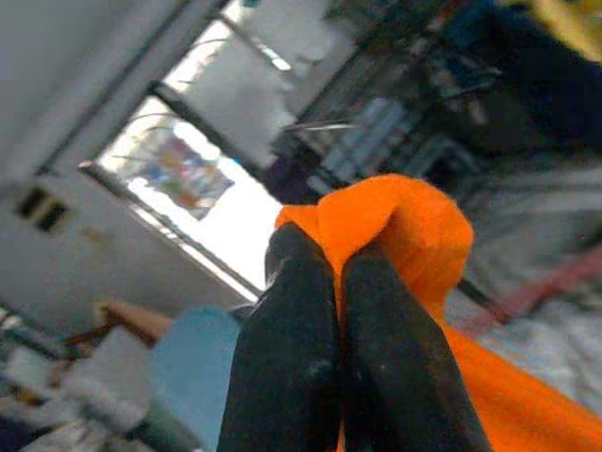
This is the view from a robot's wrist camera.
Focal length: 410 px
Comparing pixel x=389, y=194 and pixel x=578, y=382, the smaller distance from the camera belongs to pixel x=389, y=194.
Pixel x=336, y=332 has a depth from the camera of 2.5 in.
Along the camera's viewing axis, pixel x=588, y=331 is 38.6 in out.
